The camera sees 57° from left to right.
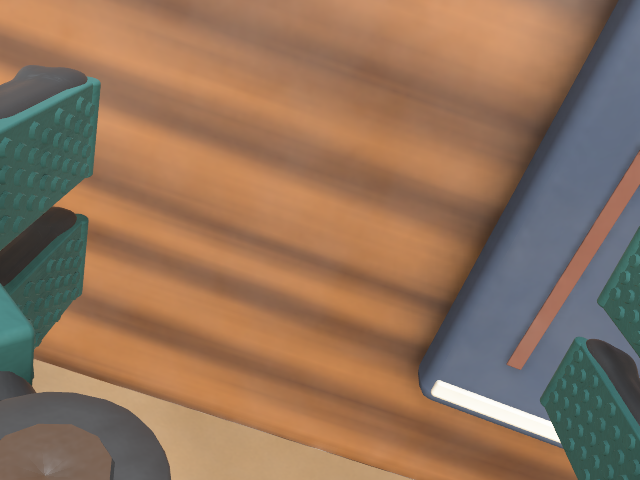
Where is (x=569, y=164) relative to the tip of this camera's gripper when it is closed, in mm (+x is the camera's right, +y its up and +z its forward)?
(101, 36, 122)

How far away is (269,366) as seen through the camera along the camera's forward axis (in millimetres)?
341

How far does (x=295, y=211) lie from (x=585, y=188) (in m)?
0.137

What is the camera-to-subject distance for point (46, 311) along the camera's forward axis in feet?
0.382

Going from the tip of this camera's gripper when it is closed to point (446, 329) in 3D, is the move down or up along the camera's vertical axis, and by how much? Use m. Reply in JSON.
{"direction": "down", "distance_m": 0.042}

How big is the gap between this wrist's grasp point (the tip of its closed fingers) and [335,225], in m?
0.174

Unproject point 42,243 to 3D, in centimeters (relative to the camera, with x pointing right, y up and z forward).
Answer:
(-5.3, -0.1, 11.2)

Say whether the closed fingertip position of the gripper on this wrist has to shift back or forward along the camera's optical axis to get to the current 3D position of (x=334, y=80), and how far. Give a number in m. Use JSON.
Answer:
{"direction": "forward", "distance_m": 0.145}

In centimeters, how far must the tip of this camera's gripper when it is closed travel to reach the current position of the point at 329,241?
17.8

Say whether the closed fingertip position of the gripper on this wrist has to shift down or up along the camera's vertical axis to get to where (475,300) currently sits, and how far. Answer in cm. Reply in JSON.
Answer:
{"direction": "down", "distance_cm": 2.5}

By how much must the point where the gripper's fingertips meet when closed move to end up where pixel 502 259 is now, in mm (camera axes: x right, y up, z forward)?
(79, -5, 144)

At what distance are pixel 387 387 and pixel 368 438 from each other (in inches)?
1.56

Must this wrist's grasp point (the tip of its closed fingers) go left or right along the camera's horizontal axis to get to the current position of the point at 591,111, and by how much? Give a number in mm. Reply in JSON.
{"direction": "right", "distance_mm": 106}

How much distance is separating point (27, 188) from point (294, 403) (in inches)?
10.98

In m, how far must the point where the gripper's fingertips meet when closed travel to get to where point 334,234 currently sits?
0.176

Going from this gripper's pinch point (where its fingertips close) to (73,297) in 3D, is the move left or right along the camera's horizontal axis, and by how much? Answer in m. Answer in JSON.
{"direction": "left", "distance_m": 0.060}

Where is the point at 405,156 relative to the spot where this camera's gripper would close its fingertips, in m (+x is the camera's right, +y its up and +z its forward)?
(0.036, 0.045, 0.156)

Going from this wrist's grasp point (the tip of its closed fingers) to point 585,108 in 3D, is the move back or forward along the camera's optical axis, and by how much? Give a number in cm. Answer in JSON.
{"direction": "forward", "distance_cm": 11.4}

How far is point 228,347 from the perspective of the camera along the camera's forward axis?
1.111 ft

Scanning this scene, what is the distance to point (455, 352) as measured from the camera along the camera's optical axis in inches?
11.57
